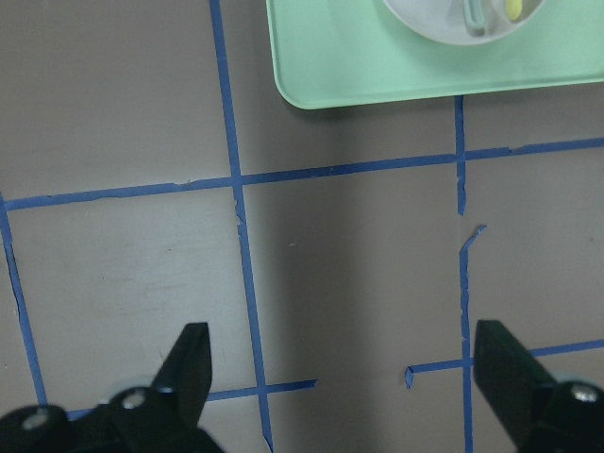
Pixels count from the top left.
1. How far must the end effector move forward until its tips are level with the plate at (437, 19)? Give it in inches. No need to be exact. Reply in plain English.
About 13 in along the axis.
2. Which way, up or down in the wrist camera picture, should the jaws move so they point straight at the plate at (437, 19)? Reply in plain English.
Up, in its own frame.
3. Sideways adjustment for the plate at (437, 19)? Give it in inches. No need to be exact. Reply in plain English.
4 in to the right, approximately.
